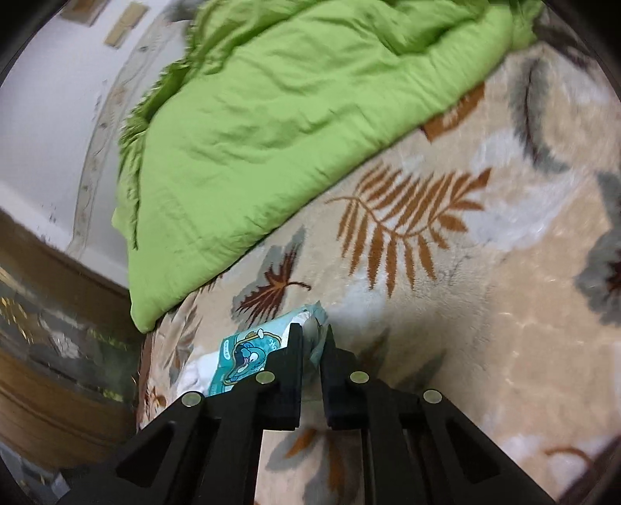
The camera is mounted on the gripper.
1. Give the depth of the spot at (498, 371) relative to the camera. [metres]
The spot at (498, 371) sits about 0.084 m away.
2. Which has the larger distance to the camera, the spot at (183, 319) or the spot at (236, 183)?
My answer is the spot at (183, 319).
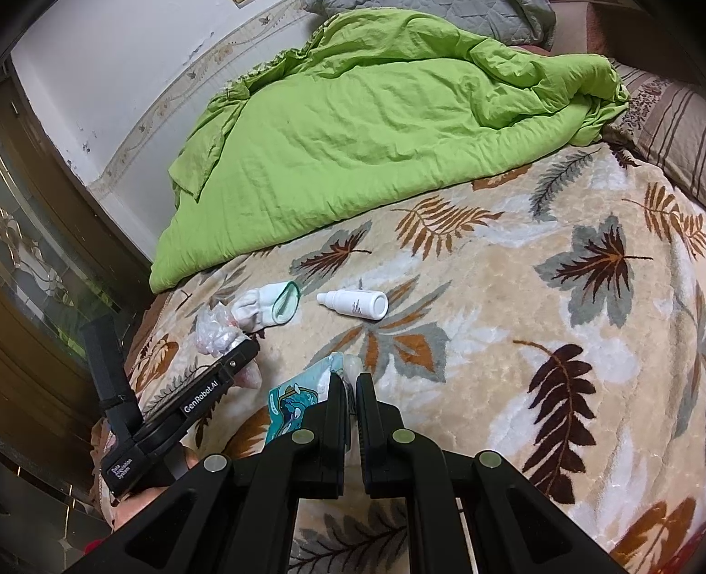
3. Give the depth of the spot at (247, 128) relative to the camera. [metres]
The spot at (247, 128) sits about 0.543 m away.
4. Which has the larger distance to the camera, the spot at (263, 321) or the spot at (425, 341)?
My answer is the spot at (263, 321).
